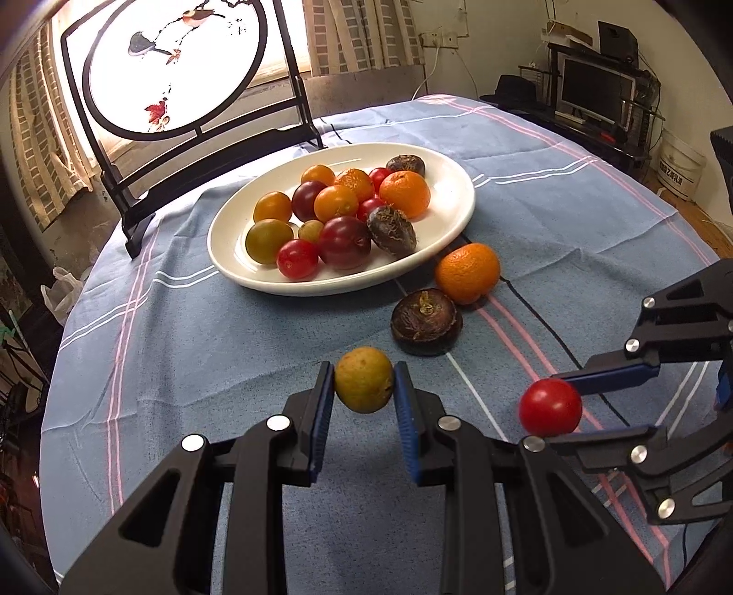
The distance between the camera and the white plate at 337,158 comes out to 33 cm.
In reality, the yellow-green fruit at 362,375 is 2 cm wide.
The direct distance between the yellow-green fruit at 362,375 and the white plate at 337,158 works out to 31 cm.
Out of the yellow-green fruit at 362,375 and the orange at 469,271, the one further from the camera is the orange.
